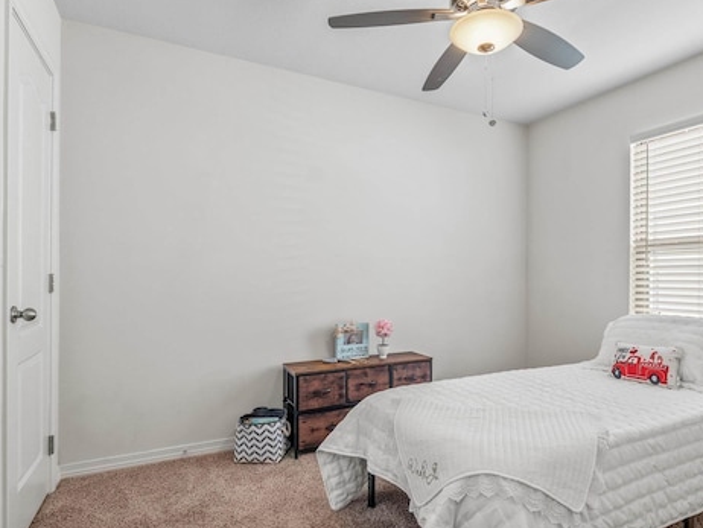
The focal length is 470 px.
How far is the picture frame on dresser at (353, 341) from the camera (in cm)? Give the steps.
Edge pixels: (351, 322), (351, 360)
Actual size ≈ 27.7 cm
Apparent size = 360 − 322 = 38 px
Depth = focal length × actual size ÷ apparent size = 470 × 27.7 ÷ 38 = 342.6 cm
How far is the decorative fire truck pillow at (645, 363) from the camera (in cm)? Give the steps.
Edge pixels: (610, 365), (679, 377)
Actual size ≈ 38.8 cm
Apparent size = √((679 − 610)² + (377 − 365)²) = 70 px
Depth = focal length × actual size ÷ apparent size = 470 × 38.8 ÷ 70 = 260.5 cm
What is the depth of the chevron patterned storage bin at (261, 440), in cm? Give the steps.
Edge pixels: (233, 441), (288, 441)
Actual size ≈ 33.9 cm
Apparent size = 288 − 233 = 55 px
Depth = focal length × actual size ÷ apparent size = 470 × 33.9 ÷ 55 = 289.7 cm
